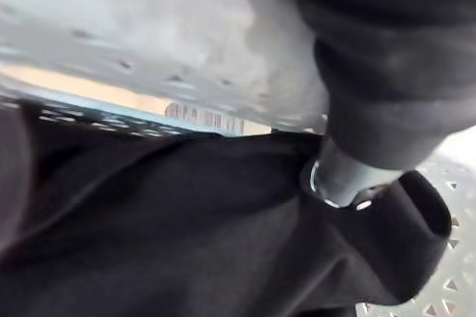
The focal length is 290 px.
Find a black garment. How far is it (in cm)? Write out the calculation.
Pixel: (183, 246)
Opposite edges: (22, 239), (446, 239)
Apparent size = 446 − 22 = 424 px
Actual size ≈ 12.9 cm
Distance = focal length × actual size ÷ apparent size = 290 × 12.9 ÷ 424 = 8.8 cm
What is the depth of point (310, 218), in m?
0.096
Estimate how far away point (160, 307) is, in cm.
8.3
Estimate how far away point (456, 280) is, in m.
0.173
